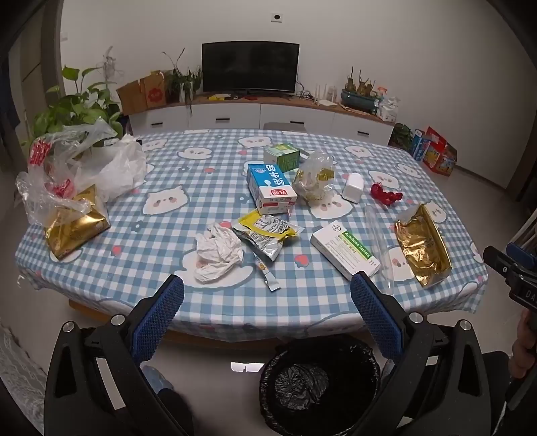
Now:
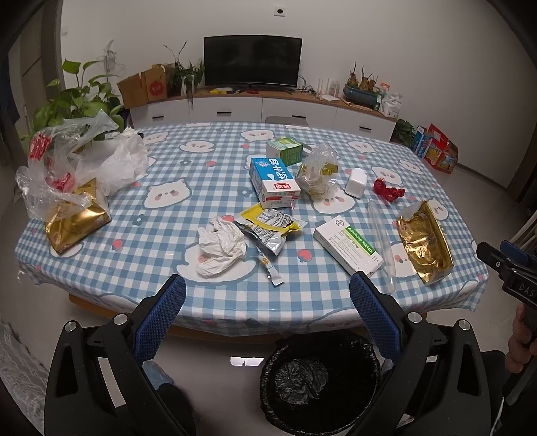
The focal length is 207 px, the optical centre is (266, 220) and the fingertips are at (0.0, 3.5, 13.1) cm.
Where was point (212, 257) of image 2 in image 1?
[209, 263]
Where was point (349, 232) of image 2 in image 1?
[346, 237]
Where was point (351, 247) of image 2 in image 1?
[348, 251]
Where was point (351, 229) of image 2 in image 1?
[348, 234]
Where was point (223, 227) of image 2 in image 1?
[220, 233]
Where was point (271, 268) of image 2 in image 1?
[267, 273]
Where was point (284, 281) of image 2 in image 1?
[281, 287]
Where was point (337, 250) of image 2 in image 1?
[334, 255]
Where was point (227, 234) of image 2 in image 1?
[224, 241]
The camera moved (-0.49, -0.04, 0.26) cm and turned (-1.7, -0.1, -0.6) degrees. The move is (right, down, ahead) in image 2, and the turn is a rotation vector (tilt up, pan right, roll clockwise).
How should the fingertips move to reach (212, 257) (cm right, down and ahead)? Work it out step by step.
Same point in image 1: (209, 263)
Lens distortion: small
Without the rotation = (209, 263) rotated by (1.7, 0.1, 0.6) degrees = (209, 256)
Disparity in x = 209 - 212 = -3 px, too small to triangulate
Estimated depth ≈ 29.7 cm
Right of the camera ≈ -8.1 cm
Down from the camera ≈ 5.5 cm
From the fingertips = (right, down, depth) - fingertips = (-8.1, 5.5, 29.7) - (0.0, 3.5, 13.1) = (-8.1, 2.0, 16.6) cm
If I closed now, would that point be between the fingertips? no
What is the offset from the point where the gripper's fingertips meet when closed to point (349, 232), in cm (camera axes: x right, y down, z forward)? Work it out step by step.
Same point in image 1: (346, 237)
Lens distortion: small
Without the rotation = (346, 237) rotated by (1.7, 0.1, 0.6) degrees = (346, 232)
Disparity in x = 346 - 349 = -3 px, too small to triangulate
Estimated depth ≈ 32.4 cm
Right of the camera ≈ 13.8 cm
Down from the camera ≈ 2.1 cm
From the fingertips = (right, down, depth) - fingertips = (13.8, 2.1, 32.4) - (0.0, 3.5, 13.1) = (13.8, -1.4, 19.3) cm
If I closed now, would that point be between the fingertips? no
